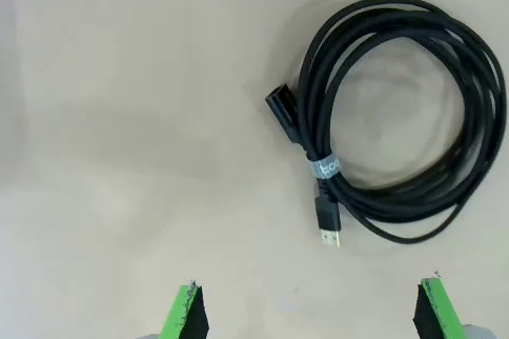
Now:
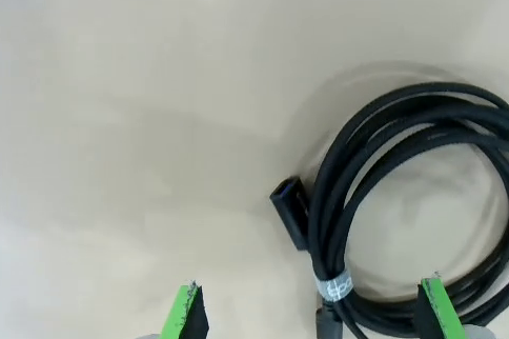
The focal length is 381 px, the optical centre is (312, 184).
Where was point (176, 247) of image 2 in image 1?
[192, 157]
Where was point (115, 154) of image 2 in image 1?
[137, 85]
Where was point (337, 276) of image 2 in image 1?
[326, 156]
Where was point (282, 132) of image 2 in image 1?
[269, 50]
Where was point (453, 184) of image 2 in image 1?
[411, 81]
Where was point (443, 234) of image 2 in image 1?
[410, 124]
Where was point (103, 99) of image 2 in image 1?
[126, 43]
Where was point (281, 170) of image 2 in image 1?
[271, 78]
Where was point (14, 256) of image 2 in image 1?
[47, 196]
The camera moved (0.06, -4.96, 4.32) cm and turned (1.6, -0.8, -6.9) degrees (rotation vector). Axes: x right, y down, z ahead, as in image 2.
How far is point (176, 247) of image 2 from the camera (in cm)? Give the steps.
Match in image 1: (192, 157)
Lens distortion: too large to triangulate
Depth ≈ 17.8 cm
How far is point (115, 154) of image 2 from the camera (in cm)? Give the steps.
Match in image 1: (137, 85)
Lens distortion: too large to triangulate
Depth ≈ 16.1 cm
